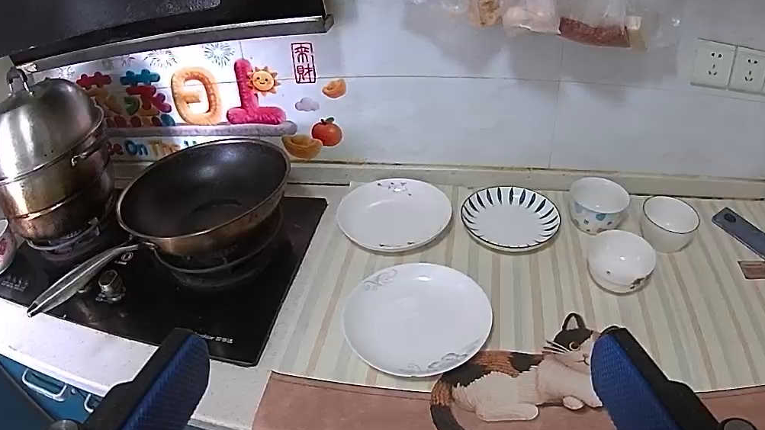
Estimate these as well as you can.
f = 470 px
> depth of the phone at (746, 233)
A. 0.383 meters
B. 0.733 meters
B
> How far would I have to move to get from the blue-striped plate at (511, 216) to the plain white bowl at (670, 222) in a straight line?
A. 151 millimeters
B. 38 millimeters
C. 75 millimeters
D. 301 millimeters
D
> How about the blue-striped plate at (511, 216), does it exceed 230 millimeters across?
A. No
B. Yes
A
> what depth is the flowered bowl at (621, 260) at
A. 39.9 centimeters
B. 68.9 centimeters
B
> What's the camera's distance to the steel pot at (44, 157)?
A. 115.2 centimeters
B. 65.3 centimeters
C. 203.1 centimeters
B
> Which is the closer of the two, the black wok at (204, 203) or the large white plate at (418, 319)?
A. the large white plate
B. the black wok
A
